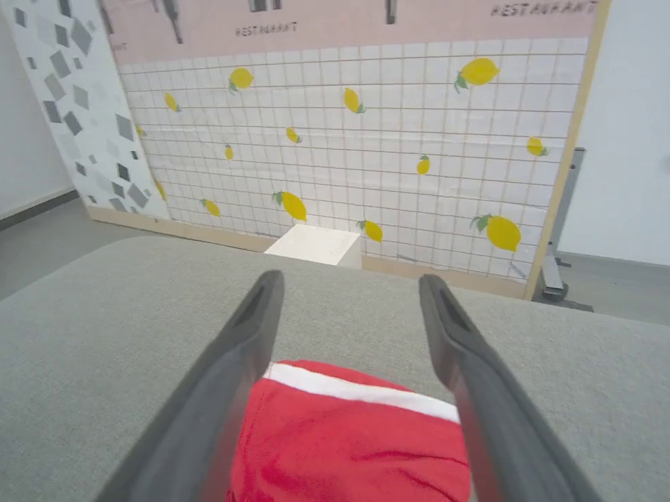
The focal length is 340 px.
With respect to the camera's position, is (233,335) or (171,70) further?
(171,70)

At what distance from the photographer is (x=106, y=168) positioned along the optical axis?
1.343m

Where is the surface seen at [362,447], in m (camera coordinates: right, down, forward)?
(0.017, 0.124, 0.216)

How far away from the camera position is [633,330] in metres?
0.334

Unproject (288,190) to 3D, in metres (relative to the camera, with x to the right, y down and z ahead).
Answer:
(-0.139, -0.181, 1.035)

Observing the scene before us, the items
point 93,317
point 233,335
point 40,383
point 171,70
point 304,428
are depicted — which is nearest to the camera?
point 233,335

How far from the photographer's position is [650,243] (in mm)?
822

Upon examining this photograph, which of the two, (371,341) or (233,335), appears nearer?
(233,335)

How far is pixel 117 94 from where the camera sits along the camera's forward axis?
1110 mm

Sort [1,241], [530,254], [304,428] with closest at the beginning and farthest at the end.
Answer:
[304,428] → [530,254] → [1,241]

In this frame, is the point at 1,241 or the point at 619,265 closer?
the point at 619,265

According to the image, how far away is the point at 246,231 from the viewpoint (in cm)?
120.8

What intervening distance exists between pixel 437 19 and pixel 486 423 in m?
0.799

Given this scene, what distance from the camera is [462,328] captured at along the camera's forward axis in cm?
8.7

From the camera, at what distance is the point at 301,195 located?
3.357 feet

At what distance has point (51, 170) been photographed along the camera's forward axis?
177.3cm

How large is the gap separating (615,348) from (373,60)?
0.699 m

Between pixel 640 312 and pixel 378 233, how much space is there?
67.8 cm

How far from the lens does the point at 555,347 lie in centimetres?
31.9

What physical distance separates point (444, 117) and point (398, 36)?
0.195 meters

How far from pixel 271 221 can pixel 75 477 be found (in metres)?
0.920

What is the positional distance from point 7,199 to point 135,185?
2.862ft

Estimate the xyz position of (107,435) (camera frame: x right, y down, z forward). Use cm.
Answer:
(-18.5, 15.0, 27.5)
